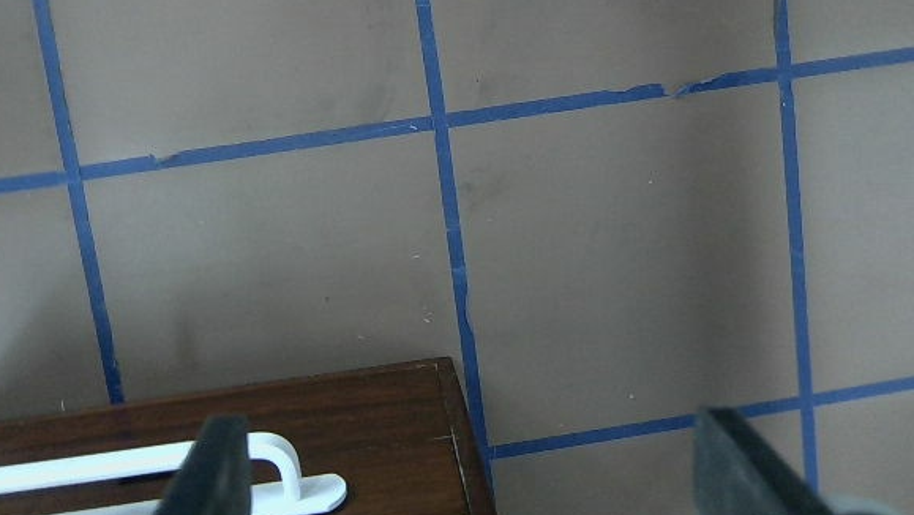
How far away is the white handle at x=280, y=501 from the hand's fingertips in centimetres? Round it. 22 centimeters
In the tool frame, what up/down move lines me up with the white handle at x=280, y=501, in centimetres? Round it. down 12 centimeters
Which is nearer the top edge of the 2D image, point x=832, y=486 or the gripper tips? the gripper tips
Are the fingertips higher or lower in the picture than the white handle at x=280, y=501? higher
